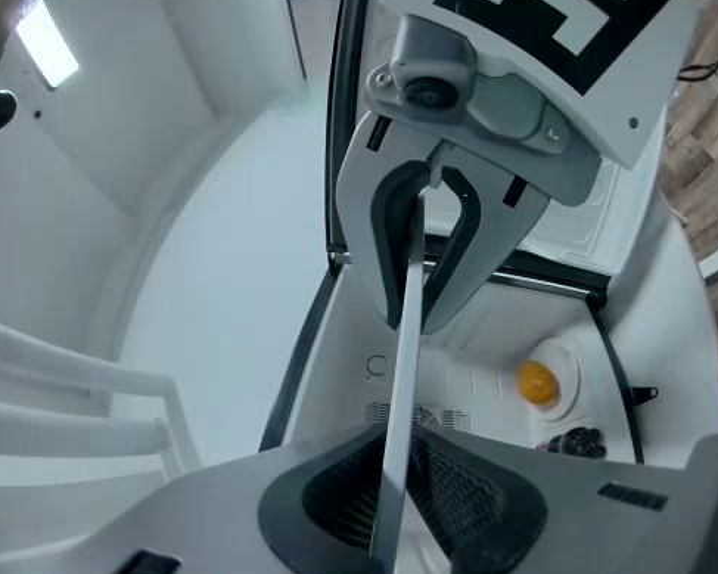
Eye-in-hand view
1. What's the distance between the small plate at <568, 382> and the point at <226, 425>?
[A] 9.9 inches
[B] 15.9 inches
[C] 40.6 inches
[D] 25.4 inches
[C] 40.6 inches
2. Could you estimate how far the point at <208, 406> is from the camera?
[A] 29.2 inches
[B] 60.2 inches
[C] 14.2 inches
[A] 29.2 inches
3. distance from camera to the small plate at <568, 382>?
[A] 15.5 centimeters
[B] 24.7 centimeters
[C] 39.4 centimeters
[B] 24.7 centimeters
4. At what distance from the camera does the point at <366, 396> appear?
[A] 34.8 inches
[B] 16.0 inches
[B] 16.0 inches
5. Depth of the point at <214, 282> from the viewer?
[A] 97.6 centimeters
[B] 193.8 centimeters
[A] 97.6 centimeters
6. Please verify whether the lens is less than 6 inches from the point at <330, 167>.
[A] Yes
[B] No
[B] No
